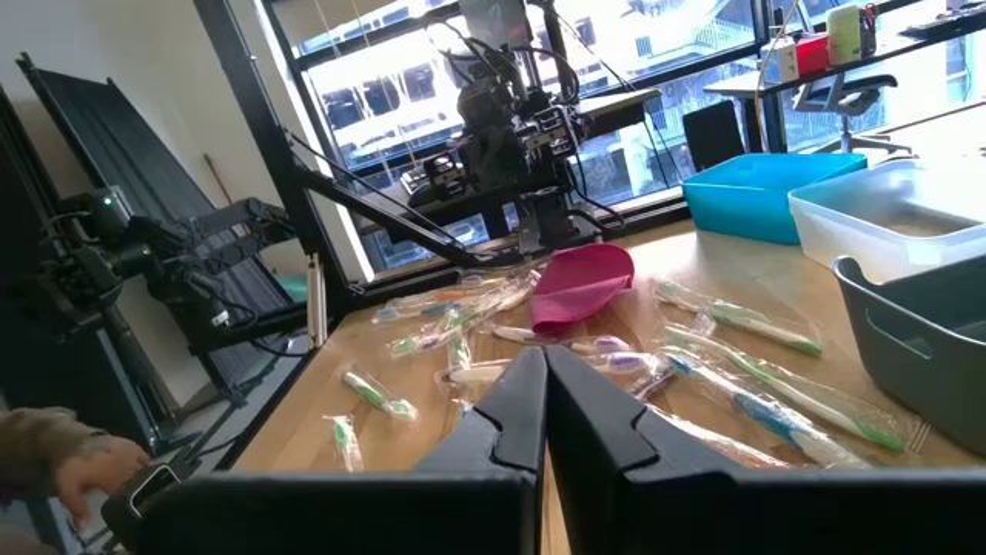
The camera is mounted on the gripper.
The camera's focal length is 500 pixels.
<question>Which way to the smooth grey bin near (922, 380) from the tool tip, left or right?</question>
<answer>right</answer>
<question>How far must I push the gripper forward so the fingertips line up with the smooth grey bin? Report lengths in mm.</question>
<answer>around 138 mm</answer>
